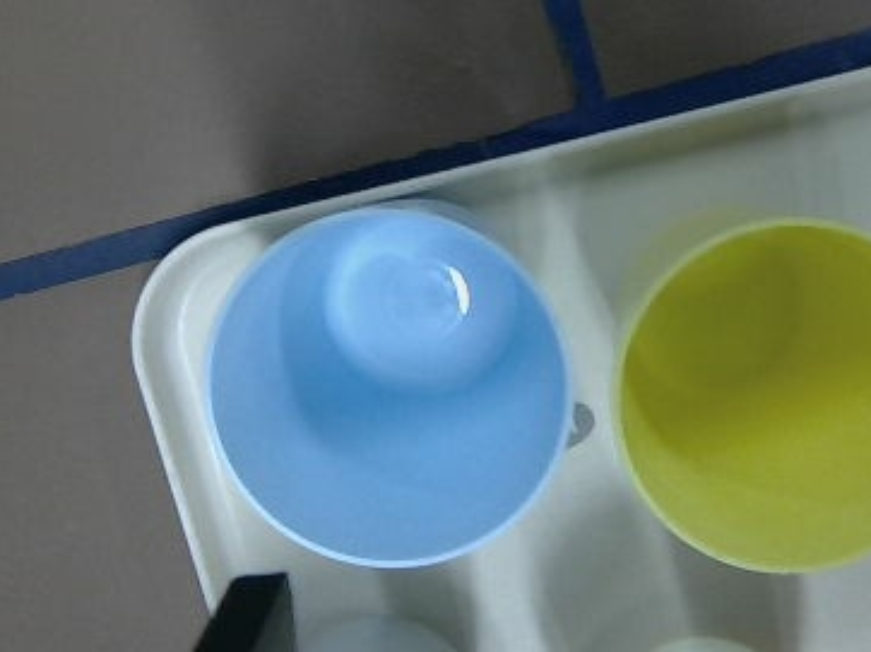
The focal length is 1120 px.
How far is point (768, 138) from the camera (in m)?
0.31
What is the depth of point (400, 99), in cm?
30.8
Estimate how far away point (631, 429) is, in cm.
24.3
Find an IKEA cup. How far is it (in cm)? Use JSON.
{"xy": [386, 364], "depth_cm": 30.4}
